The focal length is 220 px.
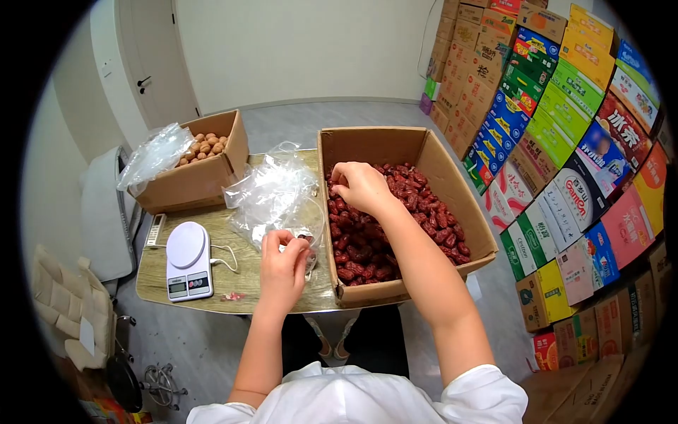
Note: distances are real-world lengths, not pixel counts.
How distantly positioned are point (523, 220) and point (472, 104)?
1.120m

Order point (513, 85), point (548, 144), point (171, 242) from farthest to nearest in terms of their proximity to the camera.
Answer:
point (513, 85) → point (548, 144) → point (171, 242)

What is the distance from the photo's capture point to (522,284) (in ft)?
3.548

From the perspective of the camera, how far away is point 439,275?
28.5 cm

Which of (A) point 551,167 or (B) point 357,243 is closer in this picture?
(B) point 357,243

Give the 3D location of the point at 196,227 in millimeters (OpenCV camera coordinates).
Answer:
(-421, 37, 486)

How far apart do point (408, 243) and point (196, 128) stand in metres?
0.729

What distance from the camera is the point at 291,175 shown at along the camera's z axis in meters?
0.606

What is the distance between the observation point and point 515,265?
1187 mm

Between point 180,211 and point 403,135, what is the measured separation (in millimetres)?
752

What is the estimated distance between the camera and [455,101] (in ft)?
5.910

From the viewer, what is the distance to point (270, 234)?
1.036 ft

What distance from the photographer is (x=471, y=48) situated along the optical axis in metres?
1.335

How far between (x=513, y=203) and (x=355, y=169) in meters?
1.490

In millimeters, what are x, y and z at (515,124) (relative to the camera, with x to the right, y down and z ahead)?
(1206, -651, 1145)

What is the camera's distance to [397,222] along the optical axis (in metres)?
0.315

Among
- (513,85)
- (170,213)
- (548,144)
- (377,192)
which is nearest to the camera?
(377,192)

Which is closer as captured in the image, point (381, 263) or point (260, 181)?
point (381, 263)

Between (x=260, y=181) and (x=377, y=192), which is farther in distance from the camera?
(x=260, y=181)

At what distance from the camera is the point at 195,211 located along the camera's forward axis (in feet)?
1.837

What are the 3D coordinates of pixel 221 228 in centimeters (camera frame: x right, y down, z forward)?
(-37.0, 4.3, 54.4)

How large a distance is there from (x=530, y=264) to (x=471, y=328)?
4.269ft

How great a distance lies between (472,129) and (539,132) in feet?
2.486
